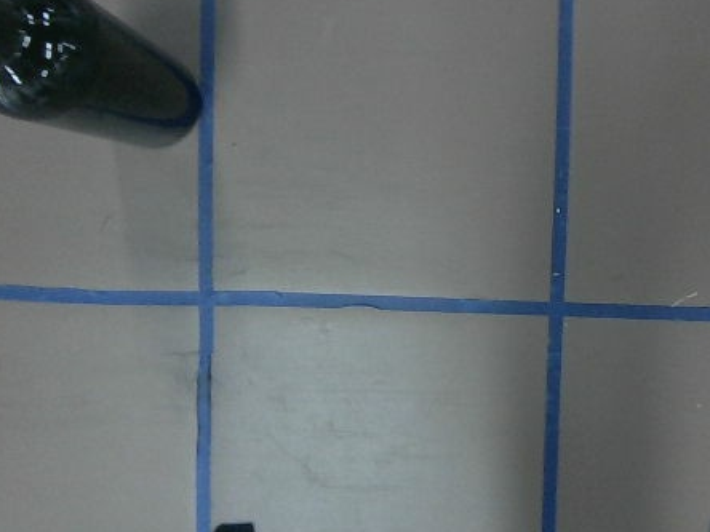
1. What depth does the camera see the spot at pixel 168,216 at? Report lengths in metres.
Maybe 0.525 metres.
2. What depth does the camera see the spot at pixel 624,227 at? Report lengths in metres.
Maybe 0.484 metres.
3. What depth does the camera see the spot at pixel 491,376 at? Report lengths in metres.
Maybe 0.501 metres.
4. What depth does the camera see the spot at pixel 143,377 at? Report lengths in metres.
Maybe 0.533 metres.
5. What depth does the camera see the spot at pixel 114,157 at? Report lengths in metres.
Maybe 0.528 metres.
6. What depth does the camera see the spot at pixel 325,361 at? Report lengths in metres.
Maybe 0.515 metres.
